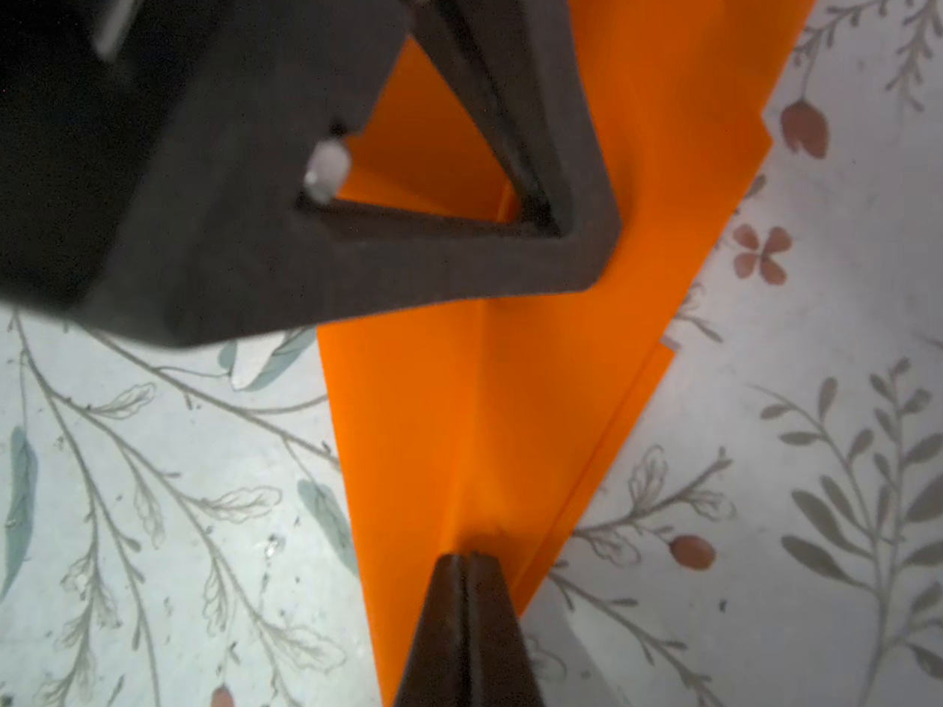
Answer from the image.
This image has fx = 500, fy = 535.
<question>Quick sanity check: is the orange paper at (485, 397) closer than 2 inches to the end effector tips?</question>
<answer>Yep</answer>
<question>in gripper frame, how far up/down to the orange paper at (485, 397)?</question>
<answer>0.9 inches up</answer>
